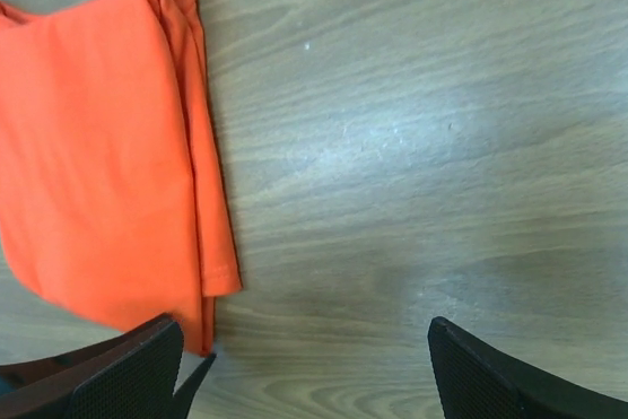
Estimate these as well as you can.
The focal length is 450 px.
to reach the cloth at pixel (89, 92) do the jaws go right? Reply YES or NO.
NO
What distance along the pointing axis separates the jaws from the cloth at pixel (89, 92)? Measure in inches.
6.5
